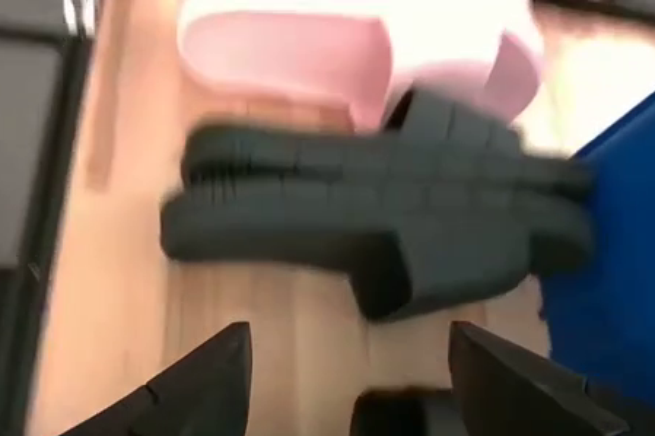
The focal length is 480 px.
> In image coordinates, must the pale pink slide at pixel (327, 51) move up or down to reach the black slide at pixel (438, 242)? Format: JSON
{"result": "down"}
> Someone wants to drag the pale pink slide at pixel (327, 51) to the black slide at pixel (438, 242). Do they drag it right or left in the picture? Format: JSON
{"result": "right"}
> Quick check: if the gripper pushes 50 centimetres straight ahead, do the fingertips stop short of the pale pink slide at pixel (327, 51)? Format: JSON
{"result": false}
